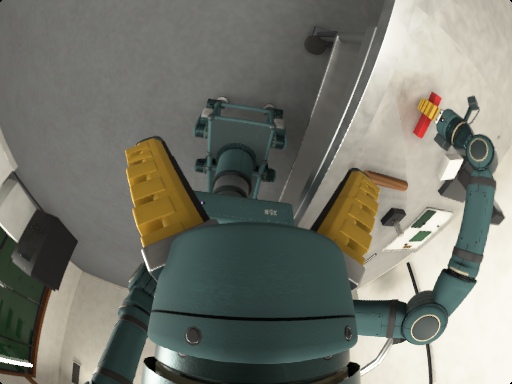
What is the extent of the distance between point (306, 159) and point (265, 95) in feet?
1.647

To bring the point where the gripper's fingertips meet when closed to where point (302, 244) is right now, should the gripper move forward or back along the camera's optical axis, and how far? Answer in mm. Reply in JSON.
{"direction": "back", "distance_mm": 73}

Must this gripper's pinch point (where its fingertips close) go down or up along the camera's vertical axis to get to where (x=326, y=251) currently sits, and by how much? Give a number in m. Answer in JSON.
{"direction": "down", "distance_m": 0.030}

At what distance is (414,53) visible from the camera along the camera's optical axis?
0.237 m

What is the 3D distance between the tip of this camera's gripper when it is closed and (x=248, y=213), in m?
0.397

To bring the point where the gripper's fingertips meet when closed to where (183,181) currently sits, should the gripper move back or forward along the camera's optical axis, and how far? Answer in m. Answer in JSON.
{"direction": "back", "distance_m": 0.038}

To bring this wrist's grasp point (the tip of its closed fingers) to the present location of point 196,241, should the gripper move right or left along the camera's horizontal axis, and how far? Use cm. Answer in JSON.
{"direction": "left", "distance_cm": 1.6}

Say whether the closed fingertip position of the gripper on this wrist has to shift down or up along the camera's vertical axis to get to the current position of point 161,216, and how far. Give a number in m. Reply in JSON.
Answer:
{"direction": "down", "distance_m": 0.023}

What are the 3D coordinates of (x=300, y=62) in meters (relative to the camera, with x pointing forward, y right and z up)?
(0.960, 0.270, 0.786)

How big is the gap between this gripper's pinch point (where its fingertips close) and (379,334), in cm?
41.4

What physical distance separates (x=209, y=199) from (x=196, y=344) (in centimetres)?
50.3

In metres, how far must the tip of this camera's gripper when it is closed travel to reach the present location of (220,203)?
0.411

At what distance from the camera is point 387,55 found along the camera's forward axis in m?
0.260

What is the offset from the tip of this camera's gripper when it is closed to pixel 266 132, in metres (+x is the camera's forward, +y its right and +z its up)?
(0.678, 0.044, 0.241)

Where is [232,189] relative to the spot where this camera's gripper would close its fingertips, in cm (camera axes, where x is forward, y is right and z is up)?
(55.8, -8.4, -0.5)

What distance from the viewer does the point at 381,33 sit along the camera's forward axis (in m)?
0.238

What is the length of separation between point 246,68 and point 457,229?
3.621m

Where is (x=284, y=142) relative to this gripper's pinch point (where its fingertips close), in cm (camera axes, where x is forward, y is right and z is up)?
(79.6, 13.9, 22.9)

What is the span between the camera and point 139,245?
273.2cm

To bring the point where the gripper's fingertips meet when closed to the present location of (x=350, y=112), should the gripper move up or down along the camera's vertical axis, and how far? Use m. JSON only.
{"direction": "up", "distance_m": 0.174}
